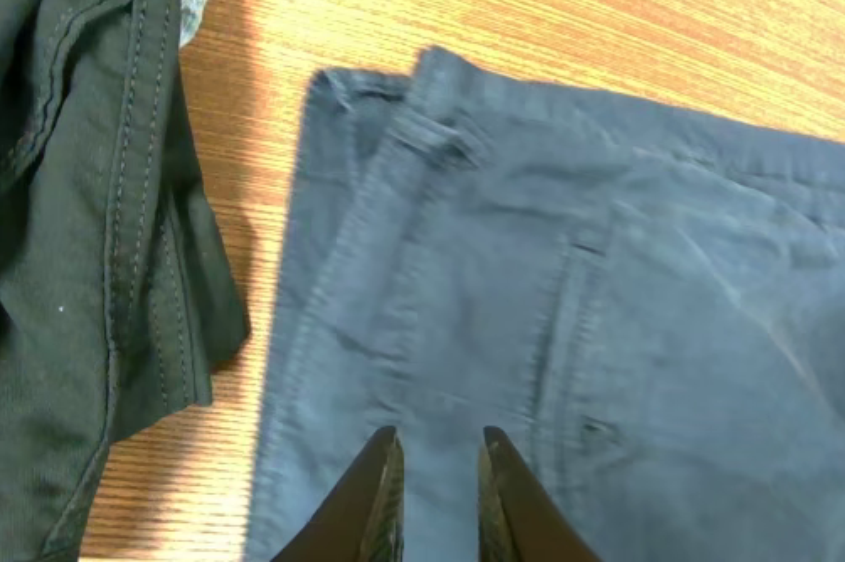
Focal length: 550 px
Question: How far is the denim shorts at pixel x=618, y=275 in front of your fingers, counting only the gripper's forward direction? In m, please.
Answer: 0.157 m

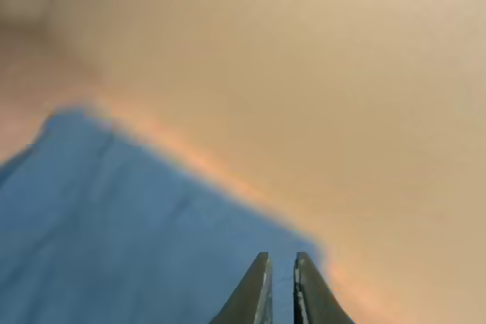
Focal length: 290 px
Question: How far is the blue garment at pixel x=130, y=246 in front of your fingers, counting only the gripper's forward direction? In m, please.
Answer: 0.058 m

